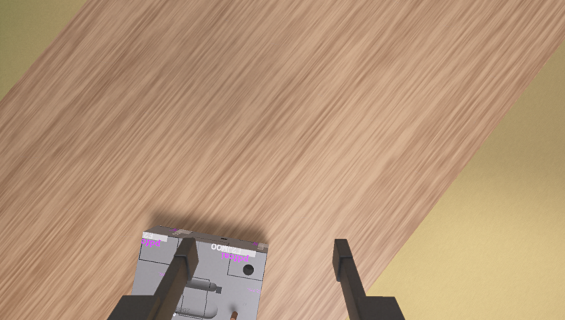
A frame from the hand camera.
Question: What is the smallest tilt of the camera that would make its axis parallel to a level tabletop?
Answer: roughly 88°

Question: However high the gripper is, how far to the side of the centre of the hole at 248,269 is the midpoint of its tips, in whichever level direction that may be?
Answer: roughly 2.7 inches

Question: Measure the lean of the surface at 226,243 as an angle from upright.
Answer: roughly 1°

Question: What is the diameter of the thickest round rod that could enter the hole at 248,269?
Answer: roughly 0.5 inches

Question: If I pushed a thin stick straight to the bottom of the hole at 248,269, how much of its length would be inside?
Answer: roughly 0.7 inches

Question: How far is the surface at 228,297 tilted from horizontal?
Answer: roughly 0°

